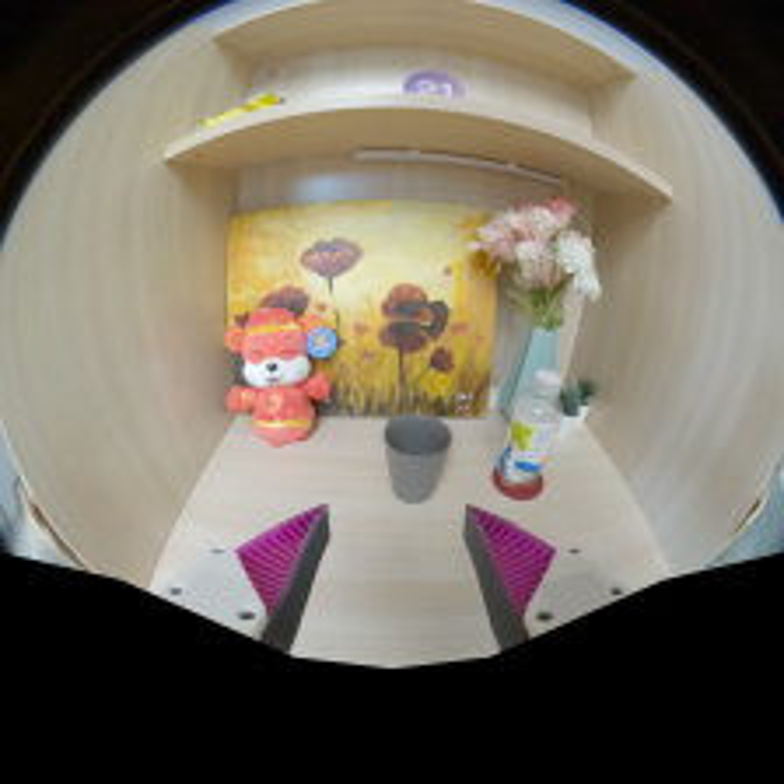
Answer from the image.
When you look at this picture and think about how far things are from the camera, which would you say is nearer, the small red coaster at column 512, row 491 or the yellow flower poster at column 407, row 299? Use a full sentence.
=> Looking at the small red coaster at column 512, row 491 and the yellow flower poster at column 407, row 299, the camera sits closer to the small red coaster.
When you look at this picture and think about how far things are from the camera, which would you say is nearer, the tall bluish vase at column 537, row 348 or the bottle at column 533, row 414? Use a full sentence.
=> Looking at the tall bluish vase at column 537, row 348 and the bottle at column 533, row 414, the camera sits closer to the bottle.
Sanity check: how long is the grey cup at column 418, row 446 really (cm)? Use a full sentence.
=> At its longest, the grey cup at column 418, row 446 measures roughly 12 cm.
Could you tell me the width of the grey cup at column 418, row 446 (cm)? Use a full sentence.
=> The true width of the grey cup at column 418, row 446 is 6 cm.
From this vantage point, how far off is the grey cup at column 418, row 446 (cm)? Use a full sentence.
=> The grey cup at column 418, row 446 has a depth from the camera of 44 cm.
